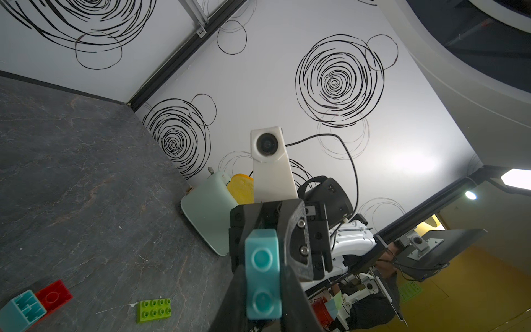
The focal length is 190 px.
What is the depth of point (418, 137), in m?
0.691
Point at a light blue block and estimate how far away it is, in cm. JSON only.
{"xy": [262, 261], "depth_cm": 7.6}
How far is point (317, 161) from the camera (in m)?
0.733
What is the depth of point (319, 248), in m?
0.185
